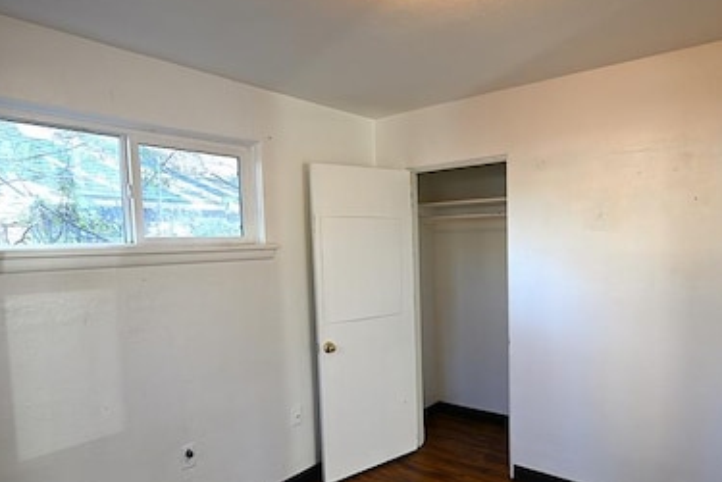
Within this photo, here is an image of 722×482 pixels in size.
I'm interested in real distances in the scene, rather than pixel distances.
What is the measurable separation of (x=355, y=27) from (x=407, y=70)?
537mm

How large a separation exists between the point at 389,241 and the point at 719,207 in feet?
6.15

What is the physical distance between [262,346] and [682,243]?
231cm

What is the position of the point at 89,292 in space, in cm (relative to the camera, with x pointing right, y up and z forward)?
(-115, -23, 210)

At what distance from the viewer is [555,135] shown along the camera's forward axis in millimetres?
2534

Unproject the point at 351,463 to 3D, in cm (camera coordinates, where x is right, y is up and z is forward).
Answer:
(-4, -146, 287)

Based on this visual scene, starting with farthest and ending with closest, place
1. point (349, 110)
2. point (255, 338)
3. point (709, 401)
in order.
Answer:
1. point (349, 110)
2. point (255, 338)
3. point (709, 401)

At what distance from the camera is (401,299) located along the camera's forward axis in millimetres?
3159

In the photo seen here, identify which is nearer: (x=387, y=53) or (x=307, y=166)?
(x=387, y=53)

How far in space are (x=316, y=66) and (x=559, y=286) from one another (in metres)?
1.78

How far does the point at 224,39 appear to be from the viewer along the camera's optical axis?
2124 mm

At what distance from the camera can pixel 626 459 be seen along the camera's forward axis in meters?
2.23

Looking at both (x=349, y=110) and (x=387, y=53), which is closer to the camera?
(x=387, y=53)

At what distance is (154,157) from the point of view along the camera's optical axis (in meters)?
2.47

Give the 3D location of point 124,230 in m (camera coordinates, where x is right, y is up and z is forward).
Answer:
(-1.11, 0.04, 2.33)

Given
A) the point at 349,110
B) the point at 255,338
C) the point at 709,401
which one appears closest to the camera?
the point at 709,401

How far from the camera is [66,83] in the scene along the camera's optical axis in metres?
2.09

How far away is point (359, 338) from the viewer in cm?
297

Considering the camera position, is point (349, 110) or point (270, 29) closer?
point (270, 29)

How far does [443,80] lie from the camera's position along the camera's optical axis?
2.58 metres

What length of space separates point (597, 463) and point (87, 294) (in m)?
2.71

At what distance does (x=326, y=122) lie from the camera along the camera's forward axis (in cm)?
313

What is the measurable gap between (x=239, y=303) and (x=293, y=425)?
0.87m
